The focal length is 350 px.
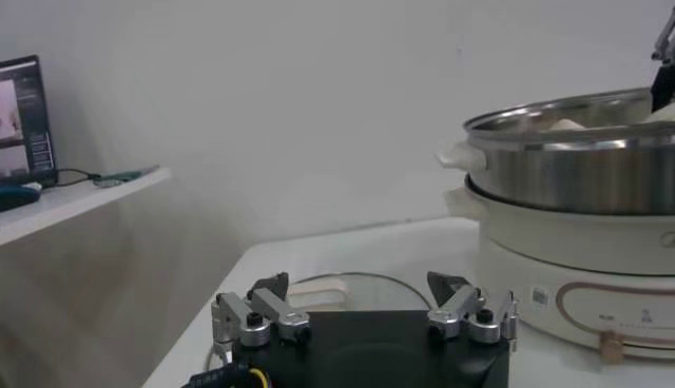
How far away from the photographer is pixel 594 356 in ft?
1.09

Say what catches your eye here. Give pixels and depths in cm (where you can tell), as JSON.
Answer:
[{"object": "steamer", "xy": [570, 158], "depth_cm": 28.7}, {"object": "glass cover", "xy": [348, 283]}]

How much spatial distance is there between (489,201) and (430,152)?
35.2 centimetres

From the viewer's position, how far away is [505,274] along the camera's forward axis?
1.258 feet

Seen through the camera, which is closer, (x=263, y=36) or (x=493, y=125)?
(x=493, y=125)

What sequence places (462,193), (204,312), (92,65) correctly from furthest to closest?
(92,65) → (204,312) → (462,193)

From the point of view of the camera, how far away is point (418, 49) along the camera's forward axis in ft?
2.14

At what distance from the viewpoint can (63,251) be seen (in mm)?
833

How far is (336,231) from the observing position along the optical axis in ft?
2.52

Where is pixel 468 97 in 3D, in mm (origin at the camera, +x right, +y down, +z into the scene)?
(248, -194, 671)

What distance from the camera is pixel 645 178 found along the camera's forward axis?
26.2cm

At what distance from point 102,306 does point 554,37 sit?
3.847 feet

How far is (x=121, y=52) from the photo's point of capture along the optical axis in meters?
0.70

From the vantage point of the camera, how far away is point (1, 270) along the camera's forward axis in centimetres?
85.9

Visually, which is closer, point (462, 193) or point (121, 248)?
point (462, 193)

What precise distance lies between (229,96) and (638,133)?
654mm

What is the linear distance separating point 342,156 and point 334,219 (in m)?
0.14

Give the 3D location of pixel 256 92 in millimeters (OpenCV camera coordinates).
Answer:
(-170, -212, 698)
